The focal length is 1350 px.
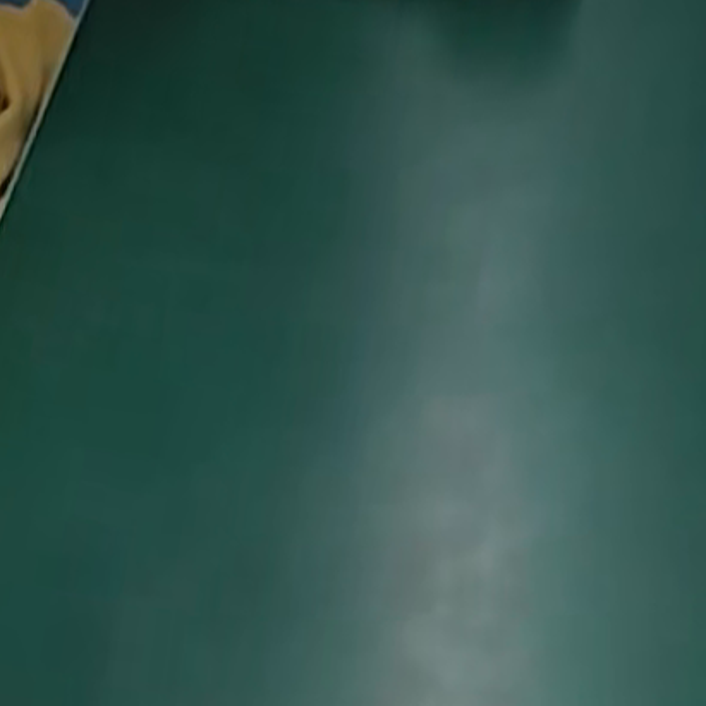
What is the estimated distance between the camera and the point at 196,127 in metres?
0.580

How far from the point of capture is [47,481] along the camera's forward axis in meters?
0.456

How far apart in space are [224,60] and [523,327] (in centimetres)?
21.2

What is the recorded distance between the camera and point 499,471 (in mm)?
437

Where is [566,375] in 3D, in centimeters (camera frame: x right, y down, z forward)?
(7.2, 0.8, 46.1)

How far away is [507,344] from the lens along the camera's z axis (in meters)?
0.470

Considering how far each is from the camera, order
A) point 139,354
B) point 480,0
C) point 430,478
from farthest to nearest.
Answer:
point 480,0
point 139,354
point 430,478

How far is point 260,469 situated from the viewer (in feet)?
1.494

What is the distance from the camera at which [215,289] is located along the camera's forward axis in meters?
0.524

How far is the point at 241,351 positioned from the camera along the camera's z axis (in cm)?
50.0

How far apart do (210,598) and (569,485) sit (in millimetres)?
120

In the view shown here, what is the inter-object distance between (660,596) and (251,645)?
125 mm

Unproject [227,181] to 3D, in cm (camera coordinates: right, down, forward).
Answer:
(-5.3, -7.2, 56.5)

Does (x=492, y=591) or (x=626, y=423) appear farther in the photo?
(x=626, y=423)

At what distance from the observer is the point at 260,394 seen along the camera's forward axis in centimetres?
48.0

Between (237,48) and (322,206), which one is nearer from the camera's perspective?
(322,206)

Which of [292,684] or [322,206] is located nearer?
[292,684]

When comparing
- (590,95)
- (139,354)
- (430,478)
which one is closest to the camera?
(430,478)

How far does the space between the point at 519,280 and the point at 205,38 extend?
0.685 feet

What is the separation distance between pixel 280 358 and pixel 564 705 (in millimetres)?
167

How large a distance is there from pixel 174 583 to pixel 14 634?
0.052 m

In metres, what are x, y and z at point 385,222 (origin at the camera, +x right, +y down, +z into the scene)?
(0.013, -0.051, 0.527)

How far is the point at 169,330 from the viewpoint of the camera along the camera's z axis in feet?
1.669
